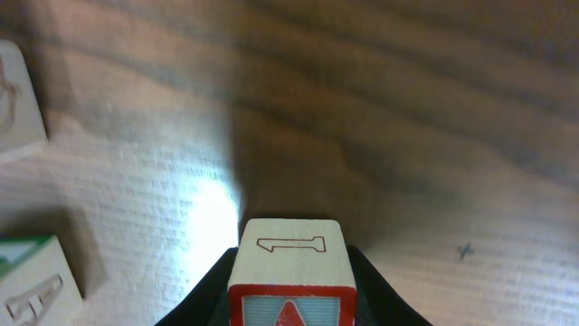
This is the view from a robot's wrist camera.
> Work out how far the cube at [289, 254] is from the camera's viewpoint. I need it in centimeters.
7.8 cm.
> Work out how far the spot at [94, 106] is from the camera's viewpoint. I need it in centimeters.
8.7 cm.
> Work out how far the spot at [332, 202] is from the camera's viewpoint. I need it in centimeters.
9.4 cm.
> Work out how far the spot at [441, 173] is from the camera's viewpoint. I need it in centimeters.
9.0 cm.
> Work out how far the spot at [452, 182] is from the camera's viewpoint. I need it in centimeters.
9.0 cm.
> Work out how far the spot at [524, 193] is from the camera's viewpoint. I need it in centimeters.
9.1 cm.
